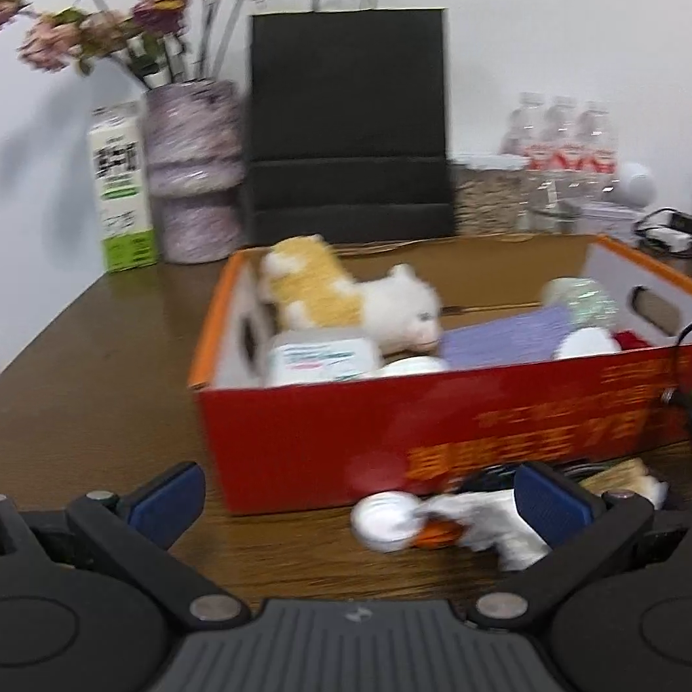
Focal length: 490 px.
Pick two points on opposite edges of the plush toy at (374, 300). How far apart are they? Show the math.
Real size ~ 13.6 cm
Edge pixels: (260, 272), (438, 316)
Size in pixels = sqrt((438 - 260)**2 + (316 - 272)**2) = 183 px
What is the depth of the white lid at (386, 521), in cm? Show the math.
Real size ~ 3.2 cm
Edge pixels: (350, 521), (424, 521)
Size in pixels = 424 - 350 = 74 px
Distance from the camera = focal length * real size / size in pixels = 490 * 3.2 / 74 = 21.2 cm
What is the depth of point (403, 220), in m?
0.620
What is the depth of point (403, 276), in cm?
36.4
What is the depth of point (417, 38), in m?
0.525
